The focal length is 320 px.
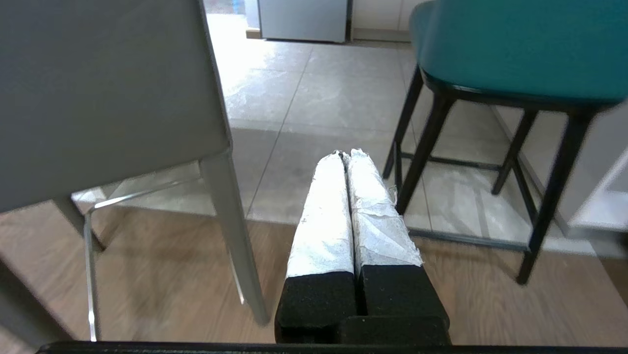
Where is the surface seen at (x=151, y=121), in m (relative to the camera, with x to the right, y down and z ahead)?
(-0.187, -0.064, 0.368)

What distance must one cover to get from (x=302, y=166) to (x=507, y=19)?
866 mm

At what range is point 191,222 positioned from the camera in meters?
1.018

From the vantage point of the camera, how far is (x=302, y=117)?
1.512m

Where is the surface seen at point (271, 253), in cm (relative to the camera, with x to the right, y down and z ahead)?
(-12.4, 22.2, 93.6)

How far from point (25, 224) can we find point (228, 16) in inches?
93.01

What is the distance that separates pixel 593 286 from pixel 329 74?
151.9 centimetres

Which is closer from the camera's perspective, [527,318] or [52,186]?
[52,186]

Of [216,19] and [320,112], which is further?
[216,19]

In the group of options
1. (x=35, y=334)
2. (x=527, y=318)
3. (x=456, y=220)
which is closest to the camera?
(x=35, y=334)

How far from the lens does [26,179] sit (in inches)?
13.64

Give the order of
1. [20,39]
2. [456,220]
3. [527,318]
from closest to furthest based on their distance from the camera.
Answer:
1. [20,39]
2. [527,318]
3. [456,220]

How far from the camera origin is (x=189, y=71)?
1.153 ft

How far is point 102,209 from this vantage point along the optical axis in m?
1.054

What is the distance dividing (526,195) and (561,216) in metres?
0.166

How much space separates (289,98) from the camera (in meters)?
1.658

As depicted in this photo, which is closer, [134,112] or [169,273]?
[134,112]

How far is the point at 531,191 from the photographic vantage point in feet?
3.715

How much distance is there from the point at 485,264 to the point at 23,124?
101.9cm

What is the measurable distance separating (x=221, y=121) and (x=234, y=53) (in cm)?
190.8

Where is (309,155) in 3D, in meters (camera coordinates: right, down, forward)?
(-0.018, -0.086, 1.290)

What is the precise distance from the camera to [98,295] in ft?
2.732

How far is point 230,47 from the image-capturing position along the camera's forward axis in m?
2.216
